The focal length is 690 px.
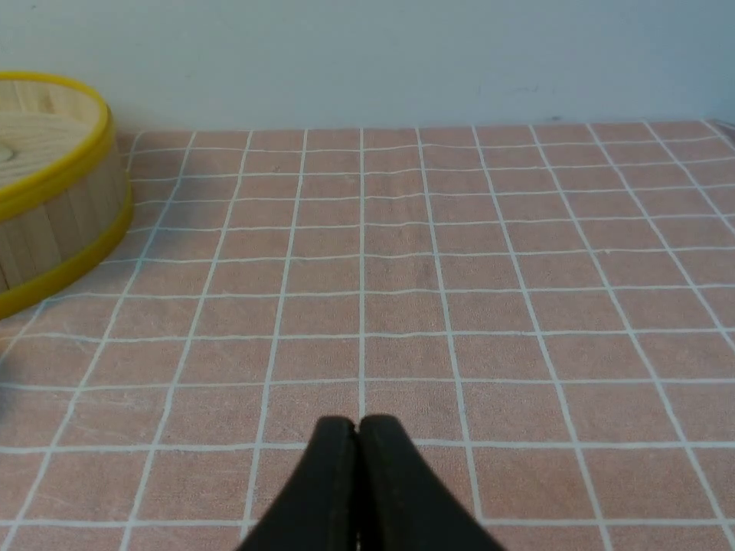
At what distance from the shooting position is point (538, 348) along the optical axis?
362 millimetres

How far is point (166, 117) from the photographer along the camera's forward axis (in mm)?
602

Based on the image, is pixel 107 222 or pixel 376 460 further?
pixel 107 222

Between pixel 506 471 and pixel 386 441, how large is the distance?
20.9 centimetres

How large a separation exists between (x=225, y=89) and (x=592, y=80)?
307 mm

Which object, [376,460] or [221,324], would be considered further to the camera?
[221,324]

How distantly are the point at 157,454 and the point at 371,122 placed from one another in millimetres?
382

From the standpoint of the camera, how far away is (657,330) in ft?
1.22

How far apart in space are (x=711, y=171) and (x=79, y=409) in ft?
1.50

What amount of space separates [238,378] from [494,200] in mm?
238

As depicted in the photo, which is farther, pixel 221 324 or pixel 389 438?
pixel 221 324

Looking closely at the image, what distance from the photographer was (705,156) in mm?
542

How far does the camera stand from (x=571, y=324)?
0.38 m

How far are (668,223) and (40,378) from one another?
0.39 meters

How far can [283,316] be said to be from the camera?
388 millimetres

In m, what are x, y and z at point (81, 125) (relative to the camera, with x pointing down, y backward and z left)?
(-0.112, -0.515, 0.214)

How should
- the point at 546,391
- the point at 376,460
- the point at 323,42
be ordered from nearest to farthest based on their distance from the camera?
the point at 376,460
the point at 546,391
the point at 323,42

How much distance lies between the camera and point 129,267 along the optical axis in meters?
0.43

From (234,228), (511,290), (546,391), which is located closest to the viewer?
(546,391)

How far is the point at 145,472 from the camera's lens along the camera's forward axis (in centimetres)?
29.7

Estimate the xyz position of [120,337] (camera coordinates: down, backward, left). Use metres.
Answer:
(0.034, -0.374, 0.135)

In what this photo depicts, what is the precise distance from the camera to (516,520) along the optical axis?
0.28 meters

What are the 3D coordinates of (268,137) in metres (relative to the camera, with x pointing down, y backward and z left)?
(-0.119, -0.594, 0.085)
